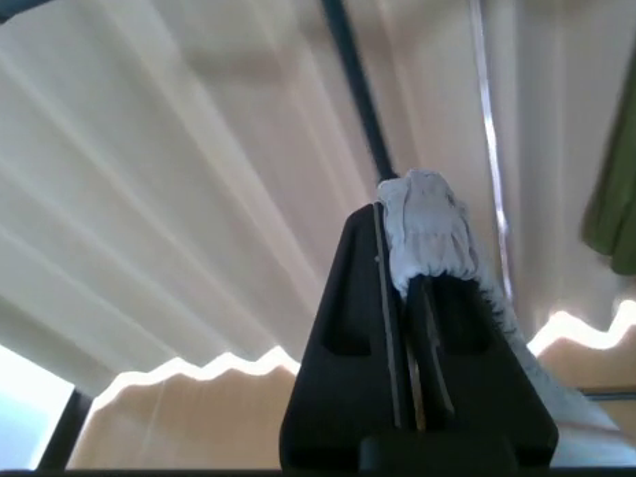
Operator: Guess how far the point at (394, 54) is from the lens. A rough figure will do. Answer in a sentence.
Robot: The range from the camera to the point at (394, 54) is 55 cm.
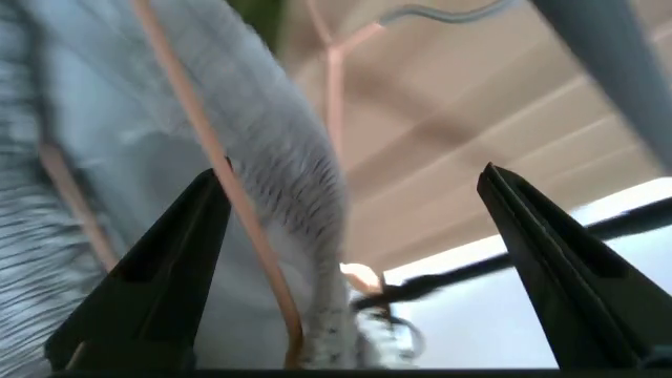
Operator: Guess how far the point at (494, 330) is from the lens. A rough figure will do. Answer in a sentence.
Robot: The range from the camera to the point at (494, 330) is 110 cm.
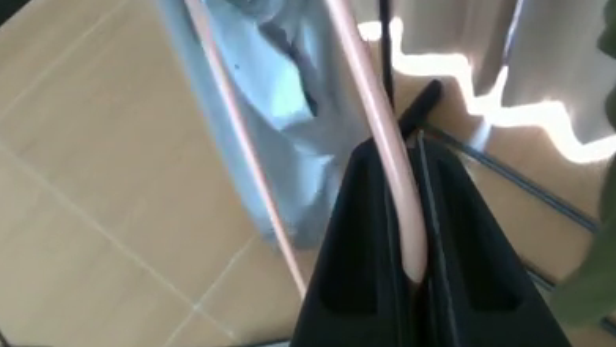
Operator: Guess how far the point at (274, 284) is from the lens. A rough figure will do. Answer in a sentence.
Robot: The range from the camera to the point at (274, 284) is 112 cm.
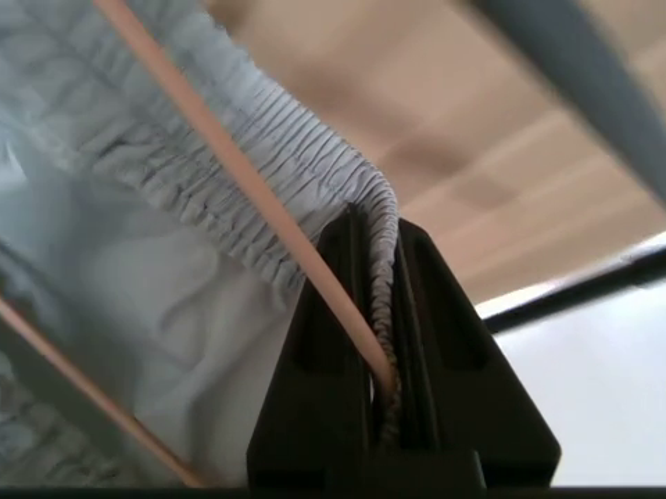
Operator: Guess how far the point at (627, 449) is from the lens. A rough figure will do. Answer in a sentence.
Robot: The range from the camera to the point at (627, 449) is 90 cm.
